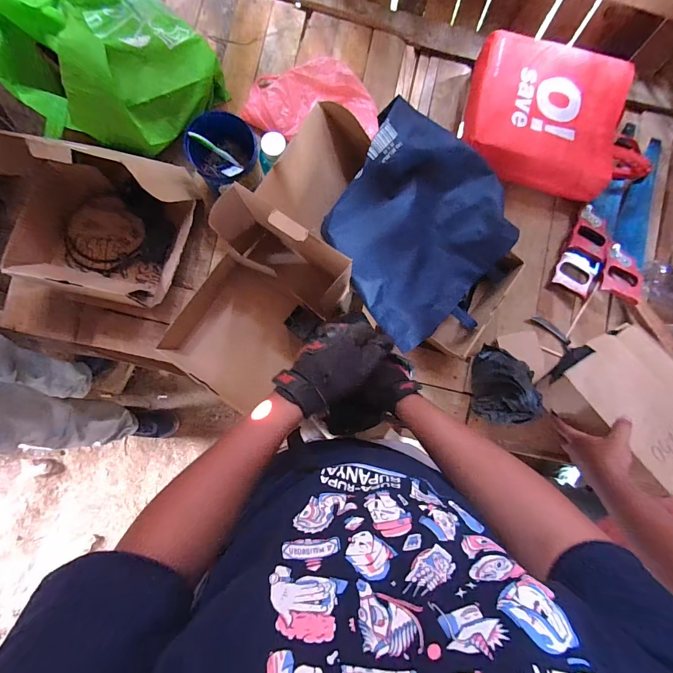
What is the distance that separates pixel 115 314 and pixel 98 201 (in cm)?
26.8

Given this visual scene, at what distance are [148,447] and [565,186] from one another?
1633 millimetres

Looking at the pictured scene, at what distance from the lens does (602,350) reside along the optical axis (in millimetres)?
660

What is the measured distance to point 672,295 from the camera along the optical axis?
0.83 m

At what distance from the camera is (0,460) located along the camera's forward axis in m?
1.33

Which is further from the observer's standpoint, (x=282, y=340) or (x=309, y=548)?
(x=282, y=340)

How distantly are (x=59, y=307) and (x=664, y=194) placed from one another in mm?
1553

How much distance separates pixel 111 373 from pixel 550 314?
151.5 cm

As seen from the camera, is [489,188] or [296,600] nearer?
[296,600]

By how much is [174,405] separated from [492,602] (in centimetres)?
139.1

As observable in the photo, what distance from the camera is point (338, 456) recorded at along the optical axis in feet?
2.06

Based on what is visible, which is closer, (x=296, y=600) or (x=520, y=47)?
(x=296, y=600)

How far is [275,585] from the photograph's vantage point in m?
0.23

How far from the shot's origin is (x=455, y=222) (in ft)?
2.38

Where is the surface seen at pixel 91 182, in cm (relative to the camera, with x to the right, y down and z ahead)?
(-56.9, -35.9, 80.6)

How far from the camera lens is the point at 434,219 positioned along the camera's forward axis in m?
0.71

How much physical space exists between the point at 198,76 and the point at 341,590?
962 mm

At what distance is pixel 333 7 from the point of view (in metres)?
0.88

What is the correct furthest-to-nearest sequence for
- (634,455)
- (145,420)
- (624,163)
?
(145,420) → (624,163) → (634,455)

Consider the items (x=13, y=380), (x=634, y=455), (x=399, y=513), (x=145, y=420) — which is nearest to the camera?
(x=399, y=513)

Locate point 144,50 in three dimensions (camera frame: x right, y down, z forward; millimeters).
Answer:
(-388, -578, 701)

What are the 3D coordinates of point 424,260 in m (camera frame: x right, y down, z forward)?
(0.183, -0.159, 0.710)

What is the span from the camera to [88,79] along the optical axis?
0.65 m
